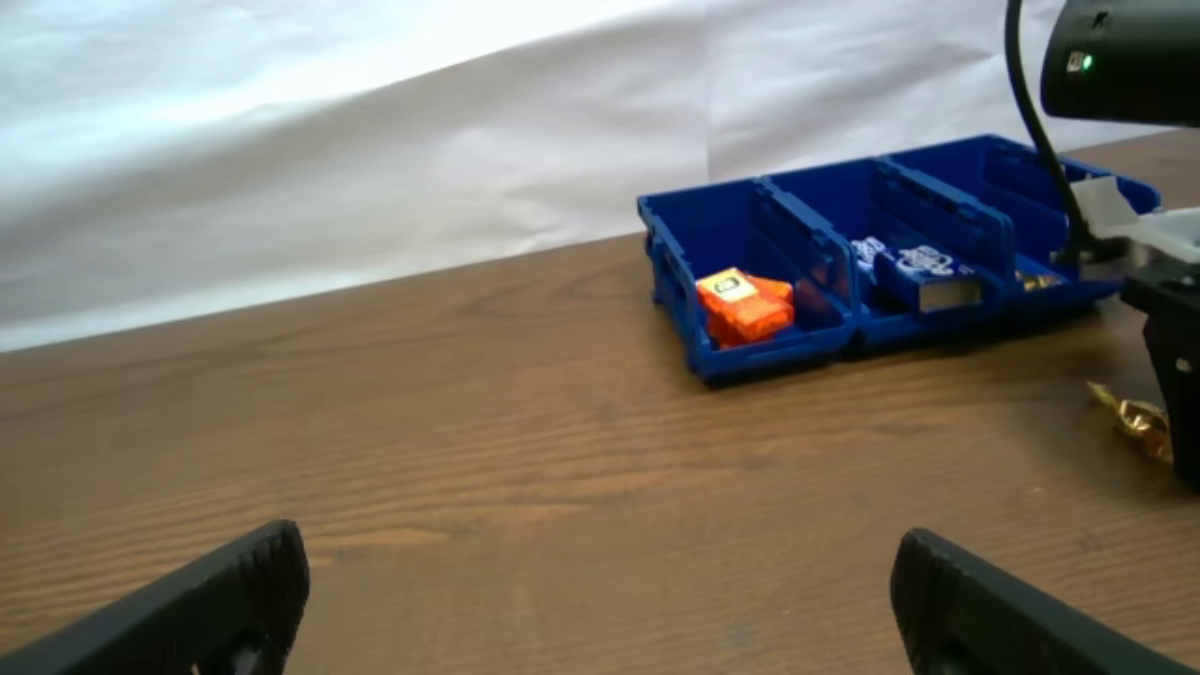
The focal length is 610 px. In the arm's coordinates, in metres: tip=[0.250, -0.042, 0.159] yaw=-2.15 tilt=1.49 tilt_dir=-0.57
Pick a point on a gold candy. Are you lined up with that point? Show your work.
Gold candy: pixel (1131, 417)
Spot straight below the gripper: below the image
Error right in the image ≈ 0.255 m
Error up in the image ≈ 0.200 m
Image right, in the arm's axes = (cos(yaw), sin(yaw)) = (cos(-2.15), sin(-2.15)) = (-0.547, -0.837)
Image up, in the arm's axes = (-sin(yaw), cos(yaw)) = (0.837, -0.547)
Move = error right × image right + error up × image up = 0.255 × (-0.547, -0.837) + 0.200 × (0.837, -0.547) = (0.028, -0.323) m
Goal = tip + move = (0.250, -0.042) + (0.028, -0.323) = (0.278, -0.365) m
Distance to move = √(0.028² + (-0.323)²) = 0.324 m
Lined up (within 0.02 m)? 0.324 ≥ 0.02, so no
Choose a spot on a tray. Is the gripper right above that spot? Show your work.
Tray: pixel (752, 360)
Spot straight below the gripper: below the image
Error right in the image ≈ 0.070 m
Error up in the image ≈ 0.257 m
Image right, in the arm's axes = (cos(yaw), sin(yaw)) = (cos(-2.15), sin(-2.15)) = (-0.547, -0.837)
Image up, in the arm's axes = (-sin(yaw), cos(yaw)) = (0.837, -0.547)
Move = error right × image right + error up × image up = 0.070 × (-0.547, -0.837) + 0.257 × (0.837, -0.547) = (0.177, -0.199) m
Goal = tip + move = (0.250, -0.042) + (0.177, -0.199) = (0.427, -0.241) m
Distance to move = √(0.177² + (-0.199)²) = 0.266 m
Lined up (within 0.02 m)? 0.266 ≥ 0.02, so no
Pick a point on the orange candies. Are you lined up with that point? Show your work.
Orange candies: pixel (743, 306)
Spot straight below the gripper: below the image
Error right in the image ≈ 0.069 m
Error up in the image ≈ 0.290 m
Image right, in the arm's axes = (cos(yaw), sin(yaw)) = (cos(-2.15), sin(-2.15)) = (-0.547, -0.837)
Image up, in the arm's axes = (-sin(yaw), cos(yaw)) = (0.837, -0.547)
Move = error right × image right + error up × image up = 0.069 × (-0.547, -0.837) + 0.290 × (0.837, -0.547) = (0.205, -0.216) m
Goal = tip + move = (0.250, -0.042) + (0.205, -0.216) = (0.455, -0.258) m
Distance to move = √(0.205² + (-0.216)²) = 0.298 m
Lined up (within 0.02 m)? 0.298 ≥ 0.02, so no
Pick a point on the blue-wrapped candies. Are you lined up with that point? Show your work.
Blue-wrapped candies: pixel (921, 263)
Spot straight below the gripper: below the image
Error right in the image ≈ 0.184 m
Error up in the image ≈ 0.305 m
Image right, in the arm's axes = (cos(yaw), sin(yaw)) = (cos(-2.15), sin(-2.15)) = (-0.547, -0.837)
Image up, in the arm's axes = (-sin(yaw), cos(yaw)) = (0.837, -0.547)
Move = error right × image right + error up × image up = 0.184 × (-0.547, -0.837) + 0.305 × (0.837, -0.547) = (0.155, -0.321) m
Goal = tip + move = (0.250, -0.042) + (0.155, -0.321) = (0.405, -0.363) m
Distance to move = √(0.155² + (-0.321)²) = 0.356 m
Lined up (within 0.02 m)? 0.356 ≥ 0.02, so no
